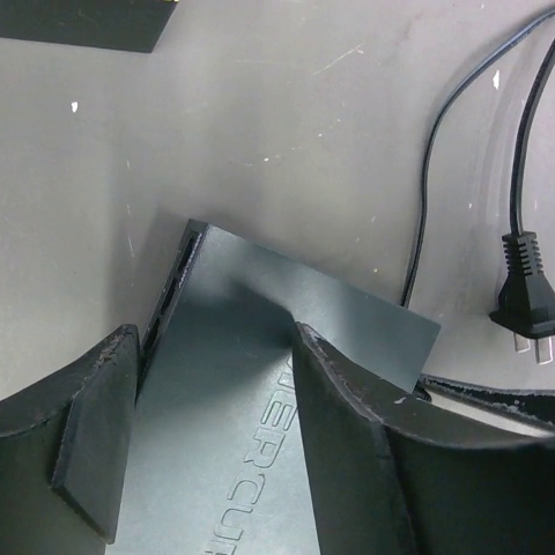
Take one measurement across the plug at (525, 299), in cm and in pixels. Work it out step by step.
Physical size ≈ 2.8 cm
Endpoints: (489, 315), (551, 288)
Size in the image = √((551 - 489)² + (315 - 288)²) = 68 px
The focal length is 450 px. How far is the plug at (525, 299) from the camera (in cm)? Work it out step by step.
Distance from the camera = focal length · physical size / size in the image = 450 · 2.8 / 68 = 18.5 cm
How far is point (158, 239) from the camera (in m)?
0.156
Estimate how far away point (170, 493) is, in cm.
14.7
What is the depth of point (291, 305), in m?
0.148
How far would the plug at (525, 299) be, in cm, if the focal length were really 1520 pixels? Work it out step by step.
Distance from the camera = focal length · physical size / size in the image = 1520 · 2.8 / 68 = 62.6 cm
